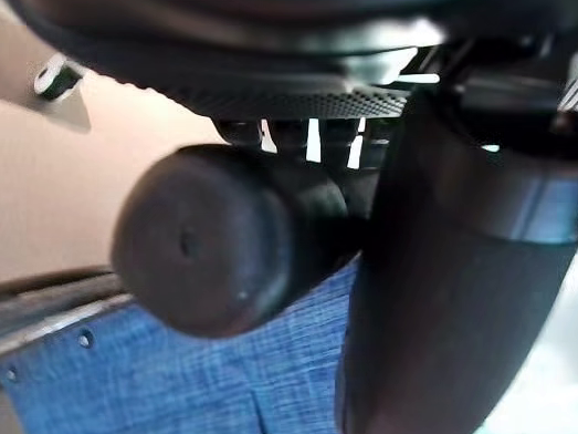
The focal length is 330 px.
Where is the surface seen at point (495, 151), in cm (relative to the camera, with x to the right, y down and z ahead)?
(3.0, -1.0, 4.7)

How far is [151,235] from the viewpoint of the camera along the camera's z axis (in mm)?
66

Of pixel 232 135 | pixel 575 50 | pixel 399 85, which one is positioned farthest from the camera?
pixel 232 135

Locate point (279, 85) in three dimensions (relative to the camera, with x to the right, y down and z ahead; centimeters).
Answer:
(-0.2, -2.4, 6.5)

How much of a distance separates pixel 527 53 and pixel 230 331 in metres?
0.067

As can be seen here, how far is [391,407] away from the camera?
2.71 inches

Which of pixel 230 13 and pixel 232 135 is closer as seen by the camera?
pixel 230 13

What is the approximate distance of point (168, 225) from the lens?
0.065m

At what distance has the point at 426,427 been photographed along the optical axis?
2.63 inches

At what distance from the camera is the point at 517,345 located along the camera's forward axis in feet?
0.185

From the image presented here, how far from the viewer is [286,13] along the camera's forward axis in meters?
0.049

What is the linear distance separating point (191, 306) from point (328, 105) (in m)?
0.052

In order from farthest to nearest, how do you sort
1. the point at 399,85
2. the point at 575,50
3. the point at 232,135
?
the point at 232,135, the point at 399,85, the point at 575,50

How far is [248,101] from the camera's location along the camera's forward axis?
0.240 ft

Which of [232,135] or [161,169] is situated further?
[232,135]

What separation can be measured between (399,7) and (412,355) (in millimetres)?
58

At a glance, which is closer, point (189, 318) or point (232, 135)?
point (189, 318)

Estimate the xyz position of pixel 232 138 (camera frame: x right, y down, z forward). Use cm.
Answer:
(-2.1, -2.9, 13.1)

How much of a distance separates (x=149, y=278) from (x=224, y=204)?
0.071 feet

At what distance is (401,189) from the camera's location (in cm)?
6.0

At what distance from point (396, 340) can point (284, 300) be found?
2.4 centimetres

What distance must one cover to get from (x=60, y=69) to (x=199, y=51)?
100.9 cm

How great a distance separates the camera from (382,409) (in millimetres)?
70
